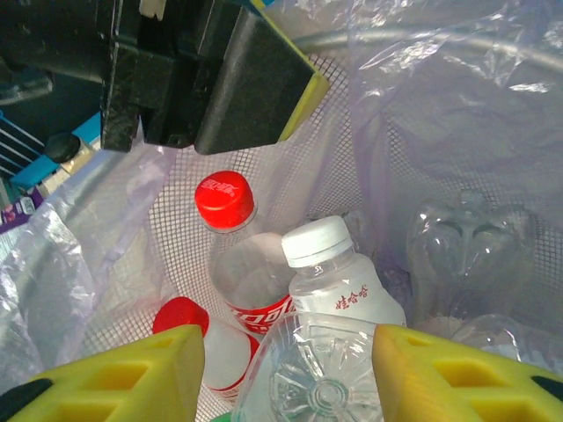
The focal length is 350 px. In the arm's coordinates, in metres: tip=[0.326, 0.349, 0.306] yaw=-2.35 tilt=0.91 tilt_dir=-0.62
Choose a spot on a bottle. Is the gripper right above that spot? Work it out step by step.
Bottle: pixel (308, 378)
Spot straight below the gripper: (326, 358)
Offset right in the picture ≈ -0.011 m
Offset up in the picture ≈ -0.010 m
Picture right, in the arm's axes = (cos(yaw), sin(yaw)) = (cos(-2.35), sin(-2.35)) = (-0.703, -0.711)
Picture up, in the arm's axes = (-sin(yaw), cos(yaw)) = (0.711, -0.703)
Move = offset right · picture right + offset up · picture up = -0.011 · (-0.703, -0.711) + (-0.010) · (0.711, -0.703) = (0.001, 0.015) m
New position = tip + move = (0.326, 0.349) + (0.001, 0.015) = (0.327, 0.364) m
Length of the move = √(0.001² + 0.015²) = 0.015 m
Lined up (within 0.02 m)? 0.015 < 0.02, so yes
